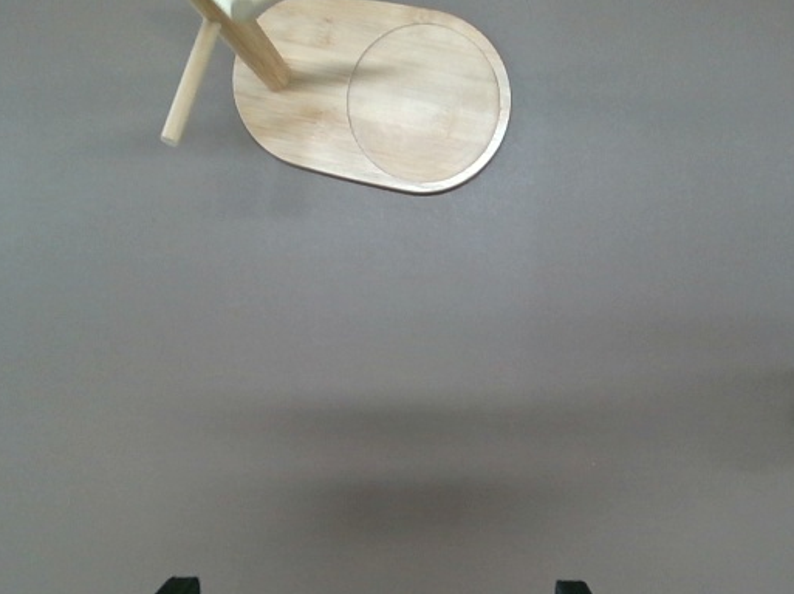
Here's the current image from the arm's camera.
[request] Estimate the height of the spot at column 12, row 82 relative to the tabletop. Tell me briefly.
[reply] Its height is 0.0 centimeters.
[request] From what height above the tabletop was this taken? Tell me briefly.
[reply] It's 50.0 centimeters up.
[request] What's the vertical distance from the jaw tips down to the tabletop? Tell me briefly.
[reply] I'd estimate 34.7 centimeters.
